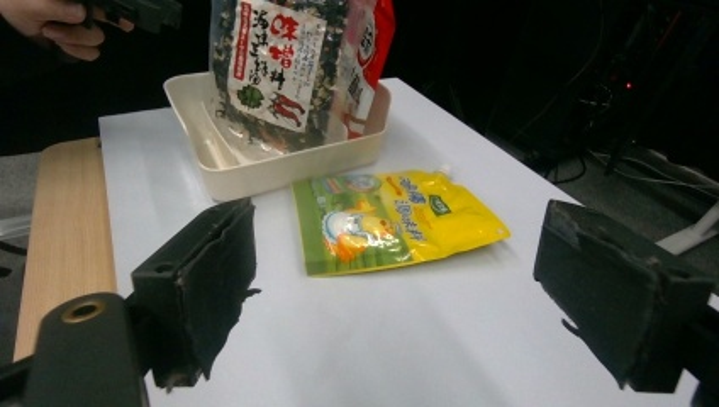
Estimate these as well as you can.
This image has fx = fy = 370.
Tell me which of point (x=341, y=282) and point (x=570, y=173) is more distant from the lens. Point (x=570, y=173).
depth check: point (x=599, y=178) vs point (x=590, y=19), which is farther Point (x=599, y=178).
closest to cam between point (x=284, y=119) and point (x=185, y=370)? Point (x=185, y=370).
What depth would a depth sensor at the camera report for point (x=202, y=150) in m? 0.440 m.
